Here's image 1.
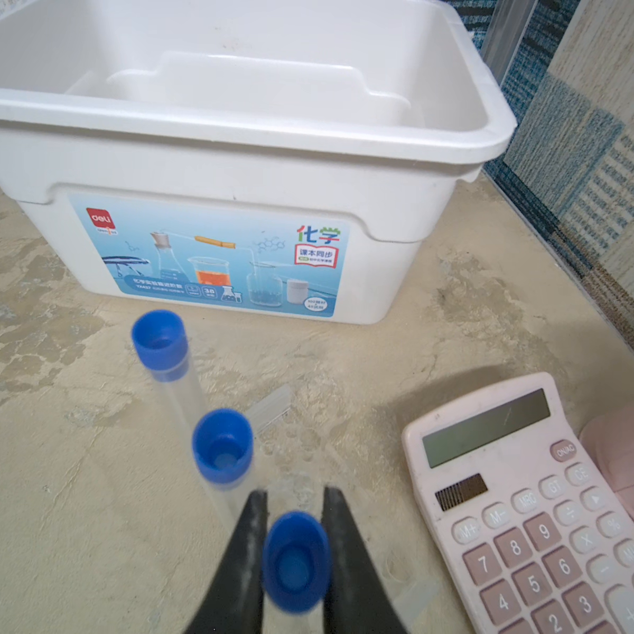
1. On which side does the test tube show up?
left
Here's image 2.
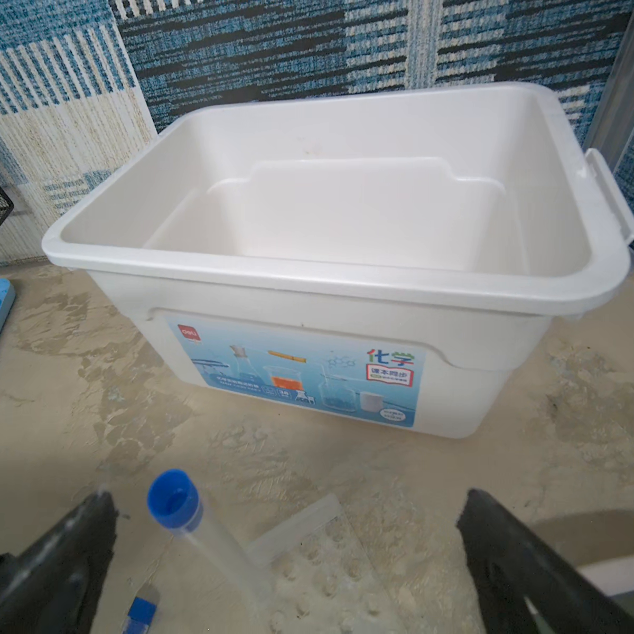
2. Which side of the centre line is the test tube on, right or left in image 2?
left
